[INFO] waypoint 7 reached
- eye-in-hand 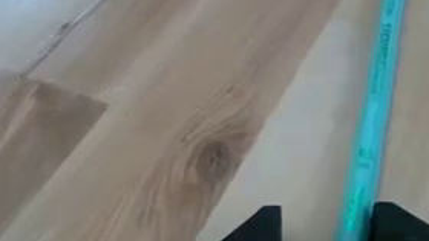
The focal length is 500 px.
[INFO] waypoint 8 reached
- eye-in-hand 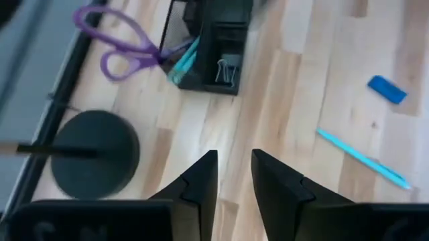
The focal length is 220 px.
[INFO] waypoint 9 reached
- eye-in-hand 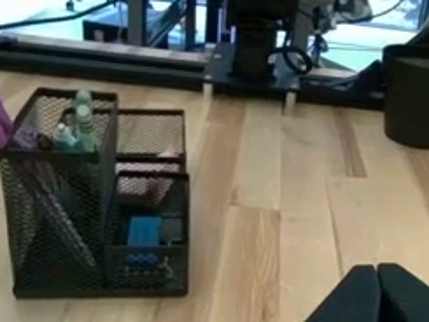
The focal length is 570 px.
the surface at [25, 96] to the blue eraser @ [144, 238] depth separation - 11.6 inches
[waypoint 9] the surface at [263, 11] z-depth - 27.8 inches
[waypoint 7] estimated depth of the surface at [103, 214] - 4.6 inches
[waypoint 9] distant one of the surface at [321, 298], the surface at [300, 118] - the surface at [300, 118]
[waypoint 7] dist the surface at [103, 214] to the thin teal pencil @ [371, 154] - 2.5 inches
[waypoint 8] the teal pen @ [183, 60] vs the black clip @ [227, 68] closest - the teal pen
